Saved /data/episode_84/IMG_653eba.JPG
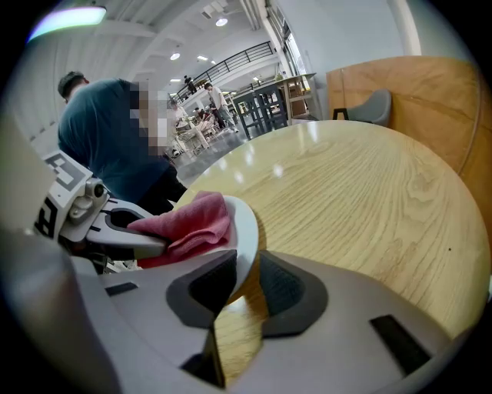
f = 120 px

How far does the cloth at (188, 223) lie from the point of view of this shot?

0.142 metres.

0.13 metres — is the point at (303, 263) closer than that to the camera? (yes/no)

Yes.

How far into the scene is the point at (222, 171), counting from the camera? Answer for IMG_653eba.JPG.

0.282 metres.

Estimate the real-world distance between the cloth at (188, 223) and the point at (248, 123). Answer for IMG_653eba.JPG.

2.912 metres.

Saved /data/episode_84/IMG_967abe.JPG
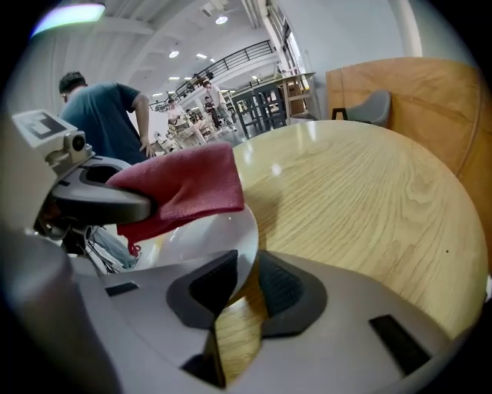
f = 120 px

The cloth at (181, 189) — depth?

0.108 metres.

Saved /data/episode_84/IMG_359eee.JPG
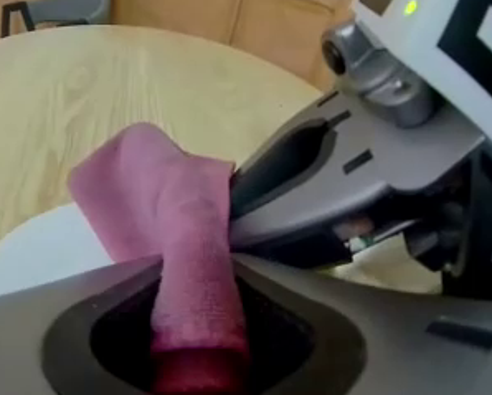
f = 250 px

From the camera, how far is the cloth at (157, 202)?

0.118 metres.

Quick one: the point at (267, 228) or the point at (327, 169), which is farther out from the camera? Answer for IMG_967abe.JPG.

The point at (327, 169).

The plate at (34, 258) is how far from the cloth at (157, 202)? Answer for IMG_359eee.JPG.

0.080 metres.

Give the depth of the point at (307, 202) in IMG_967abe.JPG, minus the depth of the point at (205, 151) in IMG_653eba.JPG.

-2.904 metres.

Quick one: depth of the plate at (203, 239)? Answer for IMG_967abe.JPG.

0.144 metres.

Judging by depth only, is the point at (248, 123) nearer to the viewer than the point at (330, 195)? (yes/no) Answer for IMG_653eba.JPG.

No.

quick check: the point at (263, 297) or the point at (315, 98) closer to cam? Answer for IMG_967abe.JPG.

The point at (263, 297).

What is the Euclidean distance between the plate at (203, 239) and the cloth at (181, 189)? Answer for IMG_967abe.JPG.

0.077 metres.

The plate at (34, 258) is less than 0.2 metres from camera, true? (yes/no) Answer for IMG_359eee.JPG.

Yes.

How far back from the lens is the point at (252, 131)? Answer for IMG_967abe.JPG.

2.373 metres.

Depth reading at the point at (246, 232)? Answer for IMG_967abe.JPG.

0.124 metres.

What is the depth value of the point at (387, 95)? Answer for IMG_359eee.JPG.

0.076 metres.

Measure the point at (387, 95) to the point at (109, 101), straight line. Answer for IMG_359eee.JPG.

0.237 metres.

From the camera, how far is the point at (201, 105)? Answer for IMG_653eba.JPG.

3.410 metres.

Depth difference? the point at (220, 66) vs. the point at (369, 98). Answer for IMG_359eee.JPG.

0.254 metres.

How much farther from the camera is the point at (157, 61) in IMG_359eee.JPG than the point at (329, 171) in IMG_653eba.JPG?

0.142 metres.

